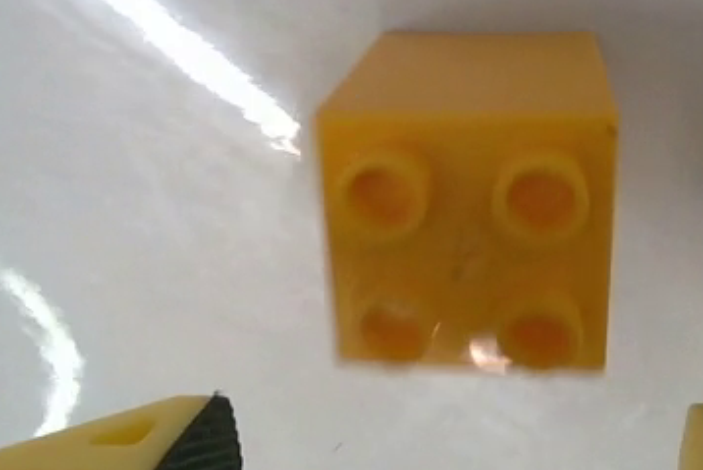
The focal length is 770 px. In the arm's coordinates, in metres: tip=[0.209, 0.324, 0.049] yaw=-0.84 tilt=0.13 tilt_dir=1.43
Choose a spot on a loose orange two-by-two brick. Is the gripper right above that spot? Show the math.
Loose orange two-by-two brick: pixel (470, 201)
Where the gripper would land: (474, 280)
Offset right in the image ≈ 0.000 m
Offset up in the image ≈ 0.032 m
Image right, in the arm's axes = (cos(yaw), sin(yaw)) = (cos(-0.84), sin(-0.84)) = (0.667, -0.745)
Image up, in the arm's axes = (-sin(yaw), cos(yaw)) = (0.745, 0.667)
Move = offset right · image right + offset up · image up = 0.000 · (0.667, -0.745) + 0.032 · (0.745, 0.667) = (0.024, 0.021) m
New position = tip + move = (0.209, 0.324) + (0.024, 0.021) = (0.233, 0.345) m
Distance to move = √(0.024² + 0.021²) = 0.032 m
Lined up (within 0.02 m)? 0.032 ≥ 0.02, so no
